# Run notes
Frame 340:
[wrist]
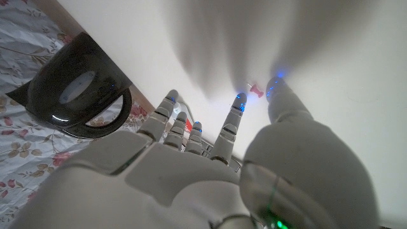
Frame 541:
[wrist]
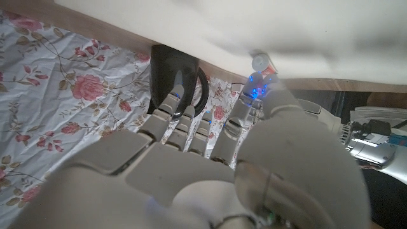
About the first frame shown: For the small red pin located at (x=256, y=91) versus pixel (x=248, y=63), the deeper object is the small red pin located at (x=256, y=91).
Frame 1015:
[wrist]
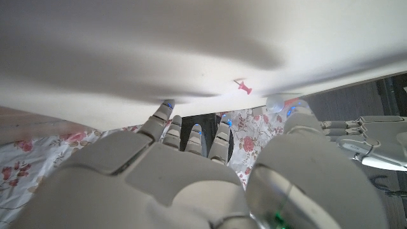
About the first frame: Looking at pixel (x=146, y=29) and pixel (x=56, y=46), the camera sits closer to pixel (x=146, y=29).
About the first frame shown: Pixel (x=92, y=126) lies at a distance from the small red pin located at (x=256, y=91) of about four hundred fifty millimetres.
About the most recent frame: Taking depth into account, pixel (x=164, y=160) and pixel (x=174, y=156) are four millimetres apart.
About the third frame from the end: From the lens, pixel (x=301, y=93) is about one hundred thirty-eight millimetres away.
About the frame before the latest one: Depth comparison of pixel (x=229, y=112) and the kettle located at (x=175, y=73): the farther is pixel (x=229, y=112).
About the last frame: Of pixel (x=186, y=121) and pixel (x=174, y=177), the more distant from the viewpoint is pixel (x=186, y=121).
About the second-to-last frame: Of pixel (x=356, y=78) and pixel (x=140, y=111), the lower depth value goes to pixel (x=356, y=78).
